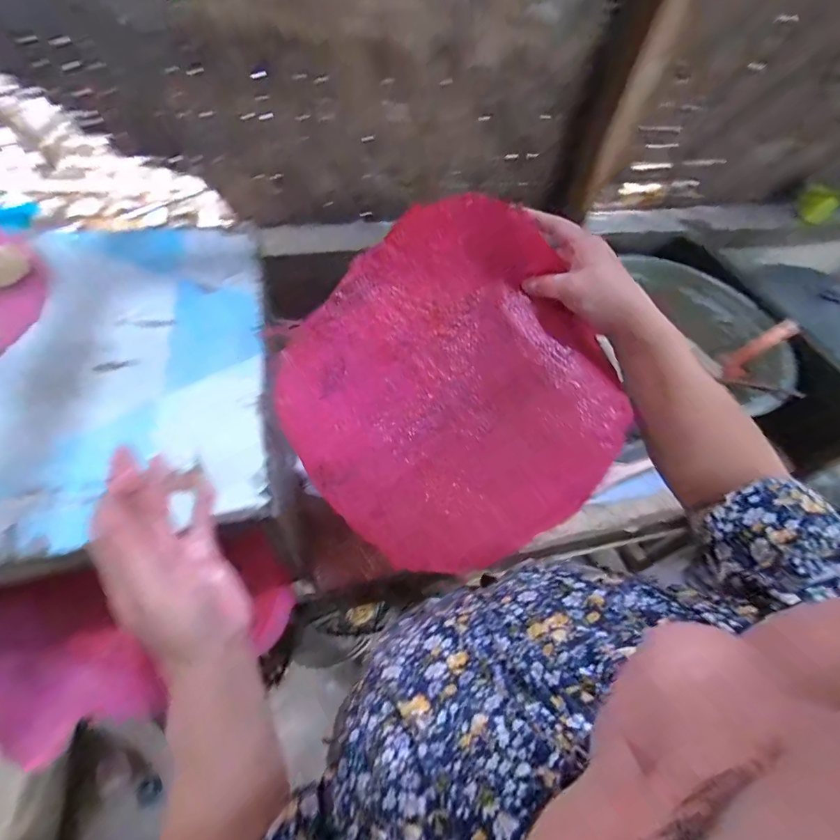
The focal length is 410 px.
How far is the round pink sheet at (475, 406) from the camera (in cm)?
40.7
